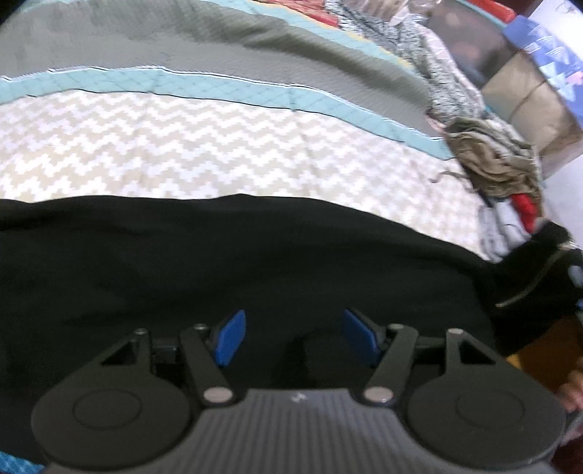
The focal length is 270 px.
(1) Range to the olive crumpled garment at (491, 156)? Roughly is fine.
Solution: About 47cm.
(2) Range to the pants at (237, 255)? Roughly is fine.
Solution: About 20cm.
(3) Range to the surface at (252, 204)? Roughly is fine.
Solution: About 23cm.
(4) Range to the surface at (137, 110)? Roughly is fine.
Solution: About 27cm.
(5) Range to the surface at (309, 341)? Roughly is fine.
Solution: About 20cm.
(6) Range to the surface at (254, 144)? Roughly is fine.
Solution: About 31cm.
